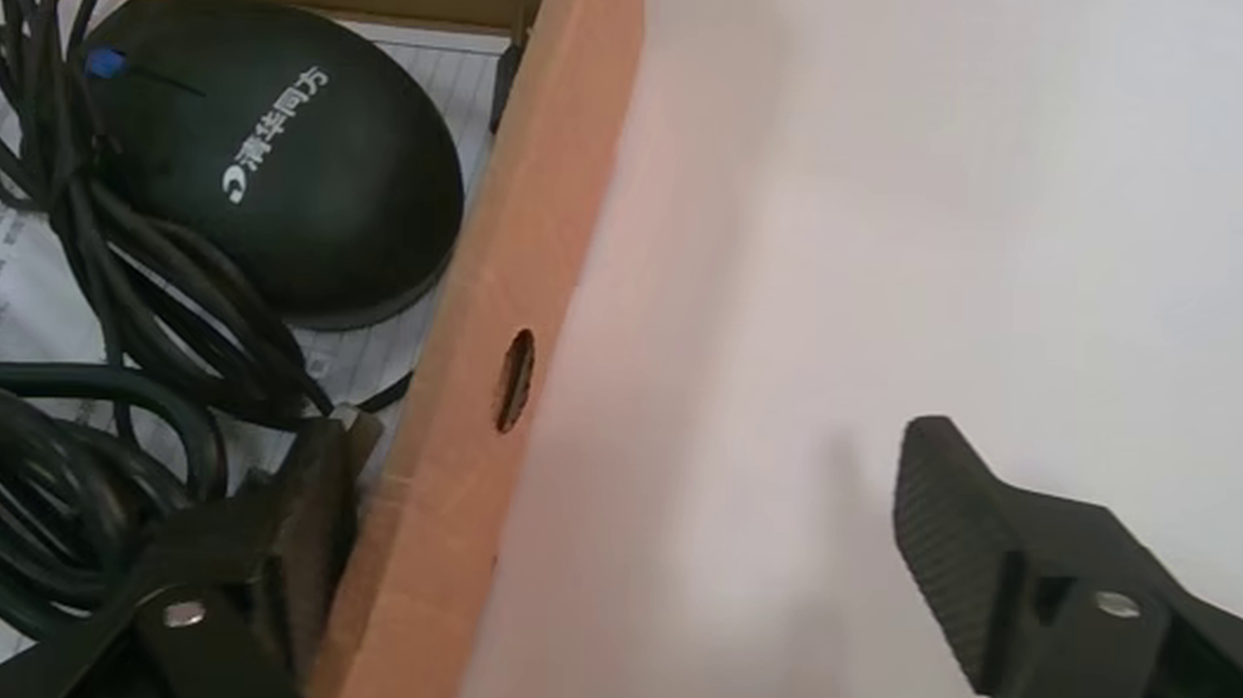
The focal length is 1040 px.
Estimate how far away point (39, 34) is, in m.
0.201
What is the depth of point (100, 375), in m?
0.196
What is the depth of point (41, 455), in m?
0.183
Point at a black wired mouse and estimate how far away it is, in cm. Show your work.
Position in the image: (275, 128)
Edges: (204, 234), (357, 35)
Size in the image = sqrt((357 - 204)^2 + (234 - 35)^2) = 251 px
Real size: about 5.0 cm
Distance = focal length * real size / size in the image = 1040 * 5.0 / 251 = 20.7 cm
